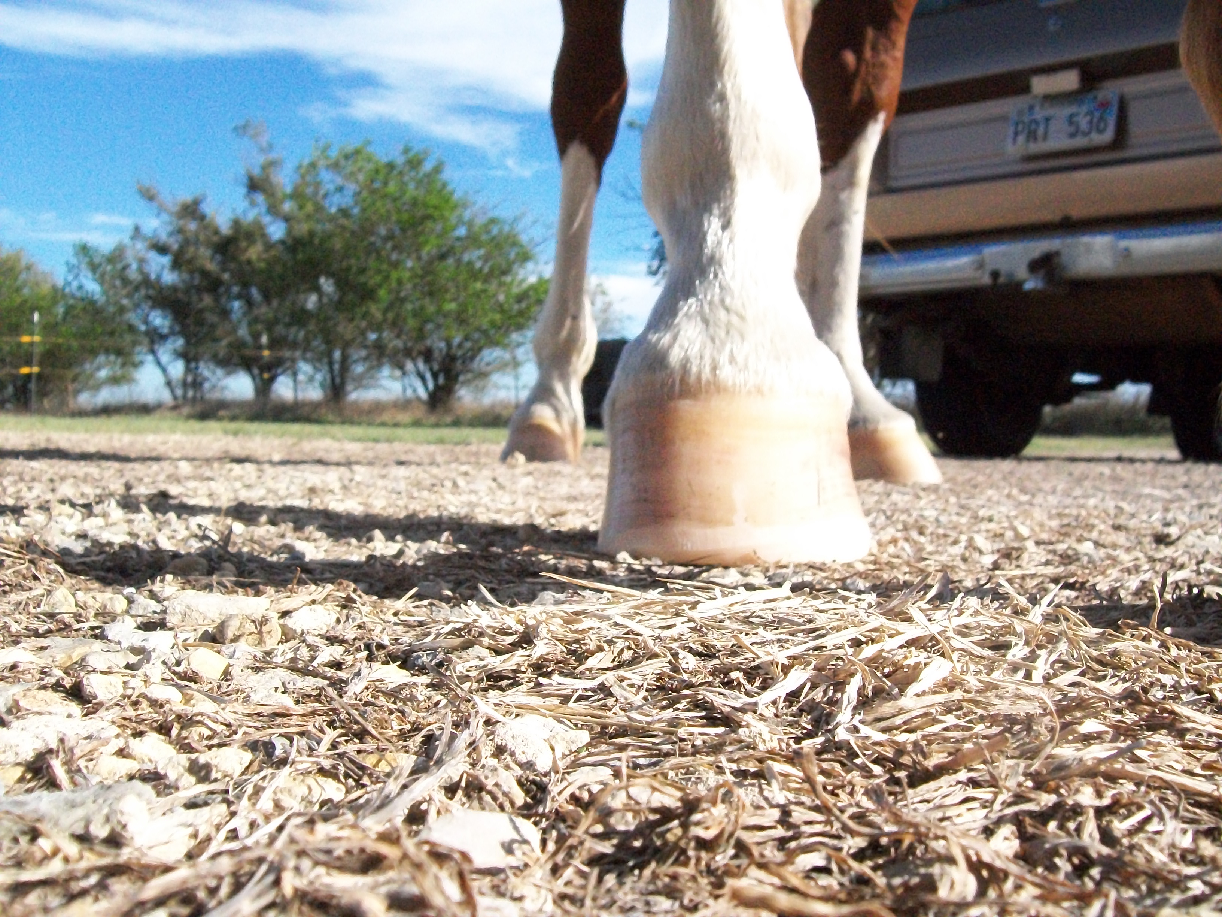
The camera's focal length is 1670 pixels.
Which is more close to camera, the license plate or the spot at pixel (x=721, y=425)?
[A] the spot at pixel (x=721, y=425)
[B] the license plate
[A] the spot at pixel (x=721, y=425)
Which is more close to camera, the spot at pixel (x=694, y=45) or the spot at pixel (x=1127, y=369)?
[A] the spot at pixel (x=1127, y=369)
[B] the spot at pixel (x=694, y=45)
[B] the spot at pixel (x=694, y=45)
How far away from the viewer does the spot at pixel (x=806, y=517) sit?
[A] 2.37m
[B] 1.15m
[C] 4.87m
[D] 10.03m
[A] 2.37m
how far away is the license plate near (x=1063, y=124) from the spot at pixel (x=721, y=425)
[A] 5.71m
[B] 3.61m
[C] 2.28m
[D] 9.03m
[C] 2.28m
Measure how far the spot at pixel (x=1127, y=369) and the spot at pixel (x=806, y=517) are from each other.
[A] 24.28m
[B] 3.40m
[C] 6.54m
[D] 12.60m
[B] 3.40m
